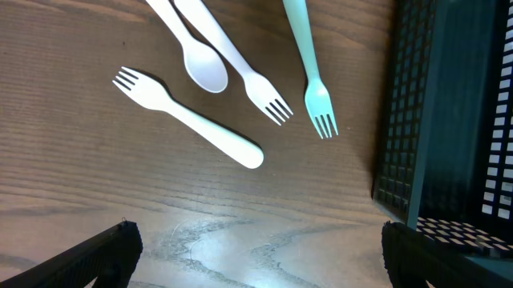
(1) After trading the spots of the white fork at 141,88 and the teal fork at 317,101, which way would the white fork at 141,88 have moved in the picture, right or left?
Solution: right
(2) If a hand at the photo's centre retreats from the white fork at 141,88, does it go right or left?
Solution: right
